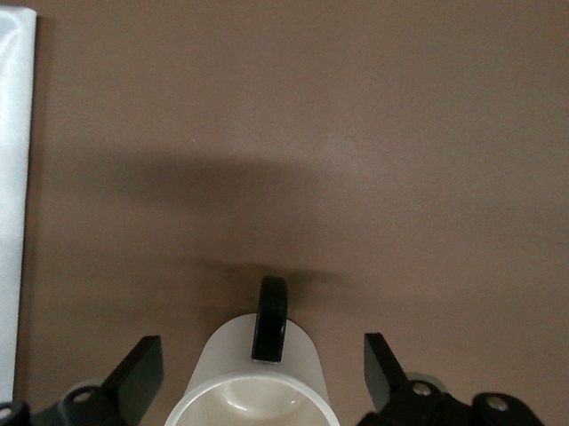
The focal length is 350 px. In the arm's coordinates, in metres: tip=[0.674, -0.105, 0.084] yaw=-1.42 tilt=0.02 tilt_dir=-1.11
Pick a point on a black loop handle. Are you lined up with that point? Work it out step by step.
Black loop handle: at (273, 297)
Spot straight below the gripper: (265, 324)
Offset right in the image ≈ 0.004 m
Offset up in the image ≈ 0.014 m
Image right, in the arm's axes = (cos(yaw), sin(yaw)) = (cos(-1.42), sin(-1.42)) = (0.150, -0.989)
Image up, in the arm's axes = (-sin(yaw), cos(yaw)) = (0.989, 0.150)
Move = offset right × image right + offset up × image up = 0.004 × (0.150, -0.989) + 0.014 × (0.989, 0.150) = (0.014, -0.002) m
Target = tip + move = (0.674, -0.105) + (0.014, -0.002) = (0.688, -0.107) m
Distance to move = √(0.014² + (-0.002)²) = 0.014 m
Lined up (within 0.02 m)? 0.014 < 0.02, so yes
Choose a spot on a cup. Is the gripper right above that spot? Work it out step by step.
Cup: at (240, 372)
Spot straight below the gripper: (265, 324)
Offset right in the image ≈ -0.014 m
Offset up in the image ≈ -0.023 m
Image right, in the arm's axes = (cos(yaw), sin(yaw)) = (cos(-1.42), sin(-1.42)) = (0.150, -0.989)
Image up, in the arm's axes = (-sin(yaw), cos(yaw)) = (0.989, 0.150)
Move = offset right × image right + offset up × image up = -0.014 × (0.150, -0.989) + (-0.023) × (0.989, 0.150) = (-0.025, 0.010) m
Target = tip + move = (0.674, -0.105) + (-0.025, 0.010) = (0.649, -0.095) m
Distance to move = √((-0.025)² + 0.010²) = 0.027 m
Lined up (within 0.02 m)? 0.027 ≥ 0.02, so no
